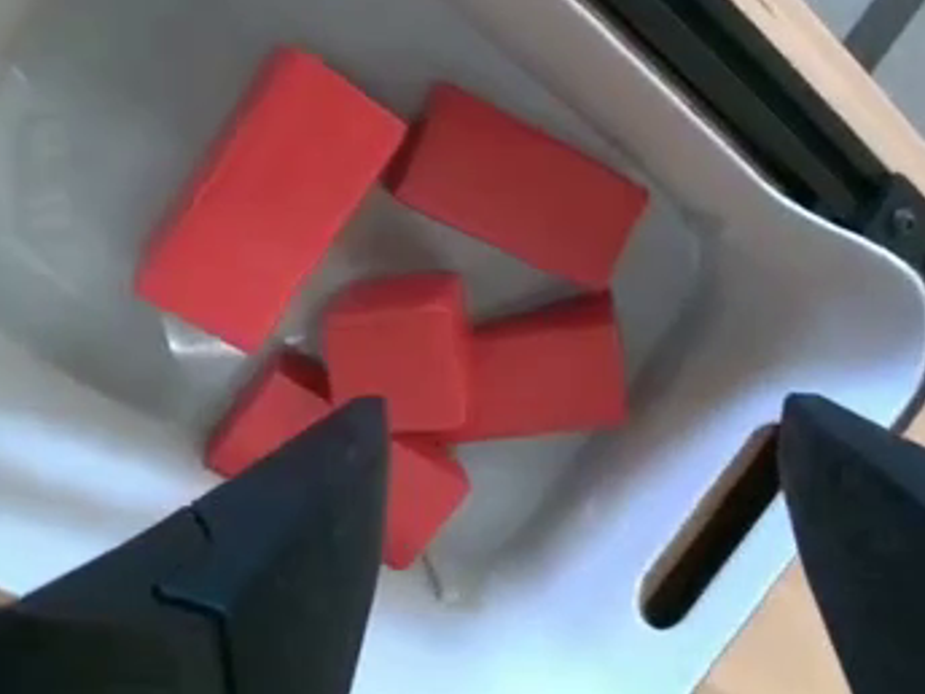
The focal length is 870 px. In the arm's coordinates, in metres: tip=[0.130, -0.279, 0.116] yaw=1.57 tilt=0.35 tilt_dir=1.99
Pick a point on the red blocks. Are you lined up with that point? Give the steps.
Red blocks: pixel (401, 321)
Spot straight below the gripper: (394, 247)
Error right in the picture ≈ -0.004 m
Error up in the picture ≈ -0.013 m
Picture right, in the arm's axes = (cos(yaw), sin(yaw)) = (cos(1.57), sin(1.57)) = (0.001, 1.000)
Picture up, in the arm's axes = (-sin(yaw), cos(yaw)) = (-1.000, 0.001)
Move = error right * picture right + error up * picture up = -0.004 * (0.001, 1.000) + (-0.013) * (-1.000, 0.001) = (0.013, -0.004) m
Goal = tip + move = (0.130, -0.279) + (0.013, -0.004) = (0.143, -0.283) m
Length of the move = sqrt(0.013^2 + (-0.004)^2) = 0.014 m
Lined up (within 0.02 m)? 0.014 < 0.02, so yes
